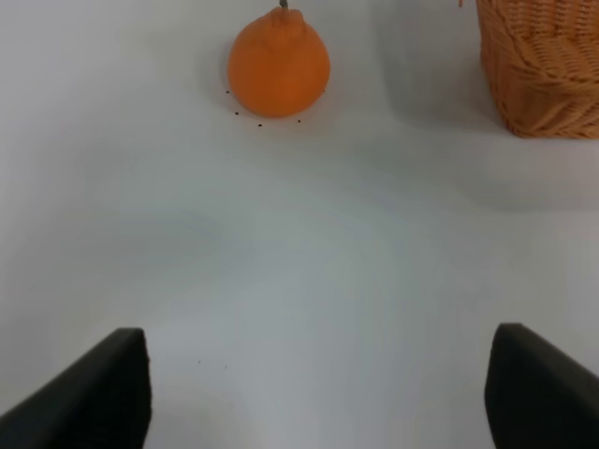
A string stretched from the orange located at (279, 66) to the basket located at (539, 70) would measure 18.8 cm.
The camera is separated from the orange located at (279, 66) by 43.9 cm.
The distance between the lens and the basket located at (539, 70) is 39.7 cm.
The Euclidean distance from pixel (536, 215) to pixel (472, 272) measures 7.6 cm.
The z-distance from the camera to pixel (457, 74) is 51.4 cm.
